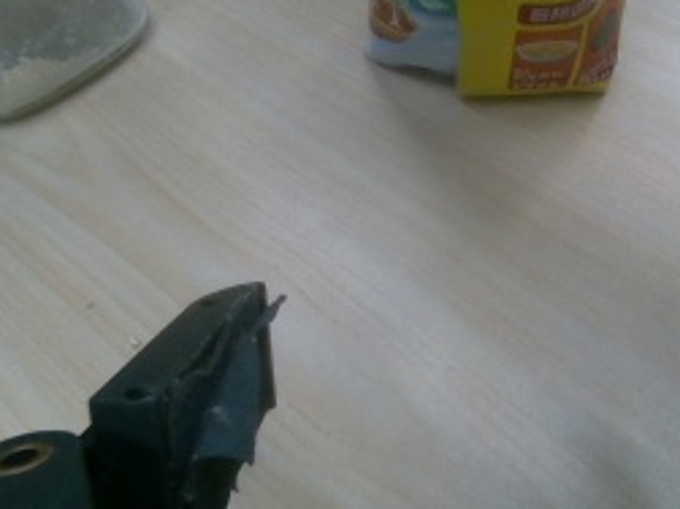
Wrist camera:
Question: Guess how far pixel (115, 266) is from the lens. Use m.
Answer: The depth is 0.164 metres.

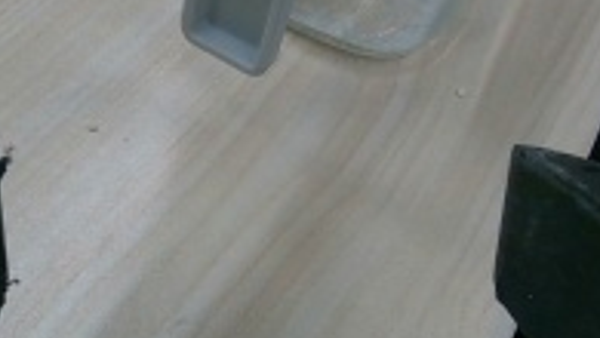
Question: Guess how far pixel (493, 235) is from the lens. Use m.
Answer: The depth is 0.166 metres.

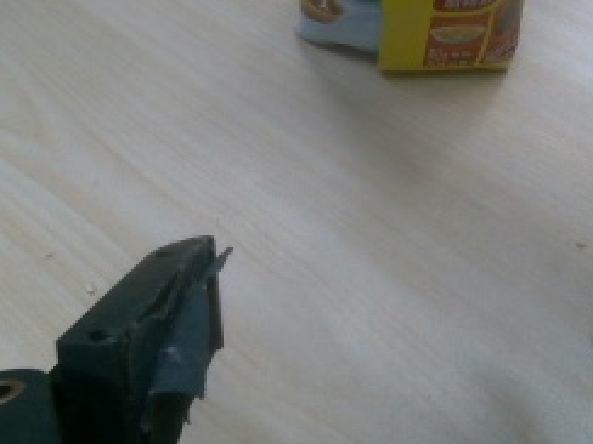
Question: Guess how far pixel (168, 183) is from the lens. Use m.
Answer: The depth is 0.166 metres.

